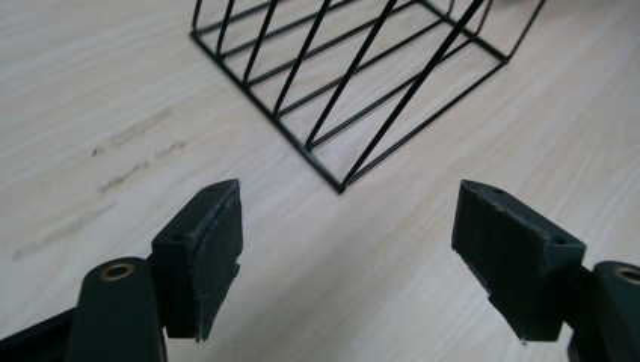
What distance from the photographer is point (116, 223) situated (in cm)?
16.9

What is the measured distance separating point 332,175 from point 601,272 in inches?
5.56

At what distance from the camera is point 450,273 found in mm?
180

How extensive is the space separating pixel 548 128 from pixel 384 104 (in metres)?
0.125

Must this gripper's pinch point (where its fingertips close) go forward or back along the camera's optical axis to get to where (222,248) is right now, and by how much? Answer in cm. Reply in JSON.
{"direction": "back", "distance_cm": 3.3}

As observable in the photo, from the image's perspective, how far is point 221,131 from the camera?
0.203m

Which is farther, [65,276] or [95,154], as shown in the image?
[95,154]

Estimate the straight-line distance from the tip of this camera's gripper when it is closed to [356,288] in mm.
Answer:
75

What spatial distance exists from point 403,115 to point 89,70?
21.3 centimetres

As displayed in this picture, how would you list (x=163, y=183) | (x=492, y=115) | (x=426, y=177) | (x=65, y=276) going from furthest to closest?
(x=492, y=115)
(x=426, y=177)
(x=163, y=183)
(x=65, y=276)

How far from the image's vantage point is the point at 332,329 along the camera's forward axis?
15.9 cm

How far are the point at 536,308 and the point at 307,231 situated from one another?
0.403 feet

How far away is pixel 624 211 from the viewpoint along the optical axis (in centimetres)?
21.3

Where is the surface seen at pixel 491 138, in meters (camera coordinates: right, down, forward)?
(0.120, -0.030, 0.229)

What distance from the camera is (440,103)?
9.38 inches

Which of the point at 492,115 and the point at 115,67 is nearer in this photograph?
the point at 115,67

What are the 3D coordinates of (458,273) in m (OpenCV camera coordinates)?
(0.076, 0.051, 0.180)

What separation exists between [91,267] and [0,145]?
0.096m

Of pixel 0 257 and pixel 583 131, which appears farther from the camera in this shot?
pixel 583 131

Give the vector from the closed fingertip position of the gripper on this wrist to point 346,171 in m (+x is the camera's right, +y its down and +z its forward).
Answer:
(0.006, -0.014, 0.089)

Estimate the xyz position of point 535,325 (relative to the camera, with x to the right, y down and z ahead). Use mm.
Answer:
(47, 32, 72)

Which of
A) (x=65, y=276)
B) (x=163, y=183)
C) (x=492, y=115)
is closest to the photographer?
(x=65, y=276)

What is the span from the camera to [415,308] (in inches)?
6.64

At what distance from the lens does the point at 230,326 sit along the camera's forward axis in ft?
0.506

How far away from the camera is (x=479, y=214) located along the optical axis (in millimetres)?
88

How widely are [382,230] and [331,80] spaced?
115 millimetres

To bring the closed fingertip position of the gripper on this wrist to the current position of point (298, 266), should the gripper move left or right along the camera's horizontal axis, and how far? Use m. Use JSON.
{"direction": "left", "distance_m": 0.021}
